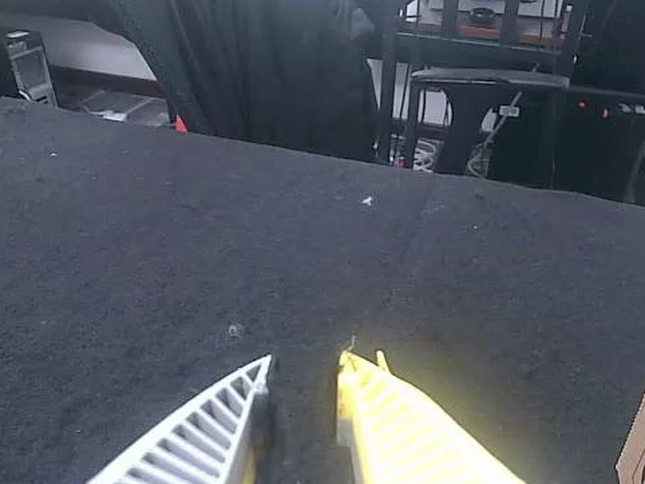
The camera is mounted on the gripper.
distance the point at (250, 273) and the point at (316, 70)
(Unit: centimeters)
Close to 65.0 cm.

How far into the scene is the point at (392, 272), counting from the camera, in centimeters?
Maybe 38.0 cm.

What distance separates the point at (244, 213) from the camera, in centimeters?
The point at (244, 213) sits about 43.6 cm away.

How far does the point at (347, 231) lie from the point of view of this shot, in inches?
The point at (347, 231) sits about 16.4 in away.

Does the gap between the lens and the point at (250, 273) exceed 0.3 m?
Yes.

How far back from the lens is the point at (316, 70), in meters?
Maybe 0.962 m.

